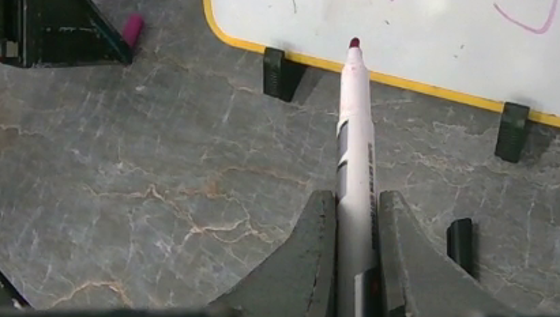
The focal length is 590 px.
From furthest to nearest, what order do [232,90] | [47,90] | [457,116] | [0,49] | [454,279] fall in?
[47,90] > [232,90] > [0,49] > [457,116] > [454,279]

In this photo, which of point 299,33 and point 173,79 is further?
point 173,79

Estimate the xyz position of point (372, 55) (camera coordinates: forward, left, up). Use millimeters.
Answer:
(337, -54, 60)

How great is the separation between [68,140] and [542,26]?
0.34 metres

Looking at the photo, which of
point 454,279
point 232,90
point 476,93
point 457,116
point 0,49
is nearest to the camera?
point 454,279

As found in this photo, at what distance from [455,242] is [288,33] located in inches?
6.39

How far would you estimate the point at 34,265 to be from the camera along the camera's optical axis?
1.438ft

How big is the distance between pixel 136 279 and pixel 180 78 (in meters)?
0.14

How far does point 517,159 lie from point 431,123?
0.06 meters

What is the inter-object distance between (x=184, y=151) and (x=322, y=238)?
1.029 feet

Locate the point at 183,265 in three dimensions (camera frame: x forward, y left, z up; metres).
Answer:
(0.386, 0.059, -0.068)

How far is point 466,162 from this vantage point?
32.6cm

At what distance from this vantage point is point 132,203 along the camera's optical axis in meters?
0.42

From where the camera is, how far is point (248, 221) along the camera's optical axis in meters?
0.38

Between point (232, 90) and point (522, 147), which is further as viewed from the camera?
point (232, 90)

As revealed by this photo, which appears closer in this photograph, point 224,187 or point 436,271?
point 436,271

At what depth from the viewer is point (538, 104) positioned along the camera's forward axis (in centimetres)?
29.0

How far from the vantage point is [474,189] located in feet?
1.05

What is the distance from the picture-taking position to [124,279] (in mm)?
402

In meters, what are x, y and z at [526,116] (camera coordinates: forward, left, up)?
(0.287, -0.127, 0.022)

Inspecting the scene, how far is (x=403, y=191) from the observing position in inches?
13.29

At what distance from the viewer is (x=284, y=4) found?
35.7 centimetres
